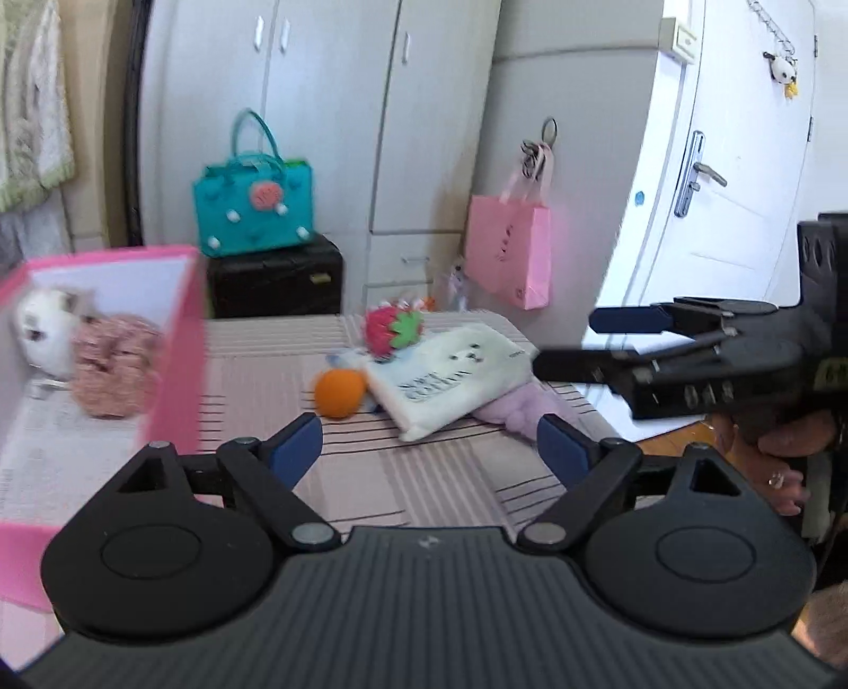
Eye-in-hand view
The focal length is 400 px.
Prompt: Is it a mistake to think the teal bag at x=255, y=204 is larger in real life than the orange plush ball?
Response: No.

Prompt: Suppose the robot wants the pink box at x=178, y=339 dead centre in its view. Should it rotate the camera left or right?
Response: Left.

